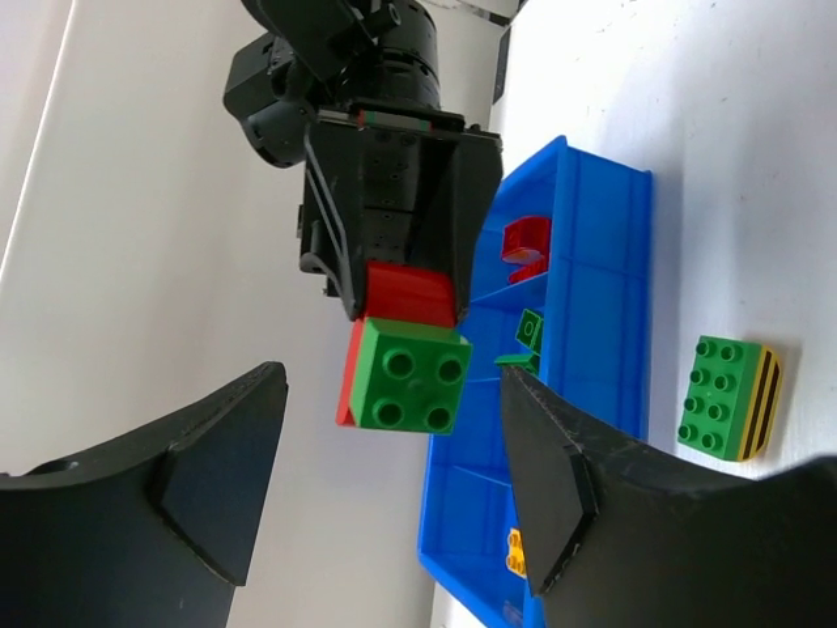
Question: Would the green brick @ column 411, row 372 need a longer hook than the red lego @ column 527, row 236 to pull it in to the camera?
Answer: No.

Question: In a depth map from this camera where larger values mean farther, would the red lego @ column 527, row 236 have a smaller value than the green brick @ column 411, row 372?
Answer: No.

